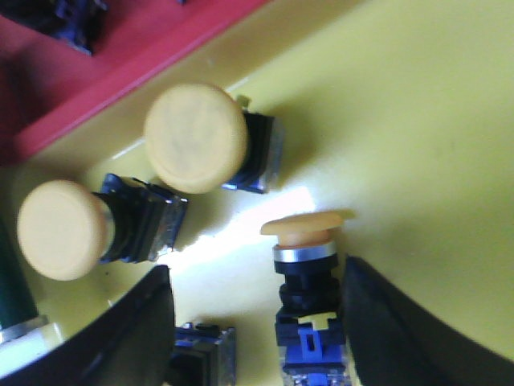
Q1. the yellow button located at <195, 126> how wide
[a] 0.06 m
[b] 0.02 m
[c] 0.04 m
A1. c

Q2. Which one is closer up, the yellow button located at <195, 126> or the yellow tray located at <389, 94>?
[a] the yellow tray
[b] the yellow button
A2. b

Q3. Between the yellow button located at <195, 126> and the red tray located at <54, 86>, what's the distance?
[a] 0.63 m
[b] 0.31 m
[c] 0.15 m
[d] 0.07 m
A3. c

